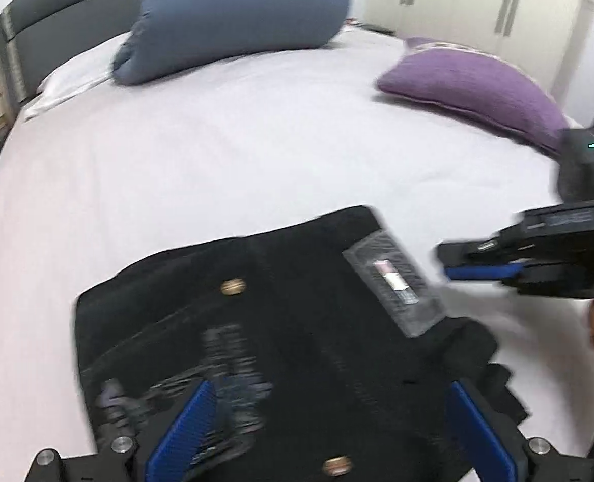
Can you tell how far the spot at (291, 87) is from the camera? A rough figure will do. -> 56cm
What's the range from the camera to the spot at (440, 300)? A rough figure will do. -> 22cm
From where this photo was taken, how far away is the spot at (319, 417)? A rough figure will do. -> 17cm
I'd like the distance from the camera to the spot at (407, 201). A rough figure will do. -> 32cm
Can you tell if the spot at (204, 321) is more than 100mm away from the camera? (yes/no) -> Yes
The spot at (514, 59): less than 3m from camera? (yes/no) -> Yes
